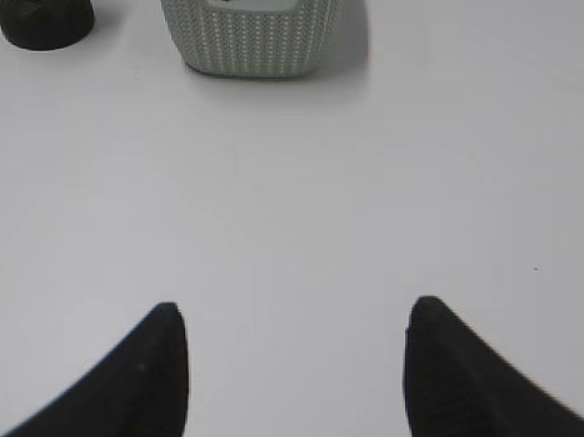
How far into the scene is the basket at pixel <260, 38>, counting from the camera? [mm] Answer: 462 millimetres or so.
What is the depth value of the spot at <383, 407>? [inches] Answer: Close to 13.3 inches.
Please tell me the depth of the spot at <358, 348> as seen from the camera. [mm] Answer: Roughly 359 millimetres from the viewpoint.
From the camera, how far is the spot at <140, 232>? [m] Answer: Roughly 0.404 metres.
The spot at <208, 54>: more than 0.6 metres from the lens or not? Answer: No
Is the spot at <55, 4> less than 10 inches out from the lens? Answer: No
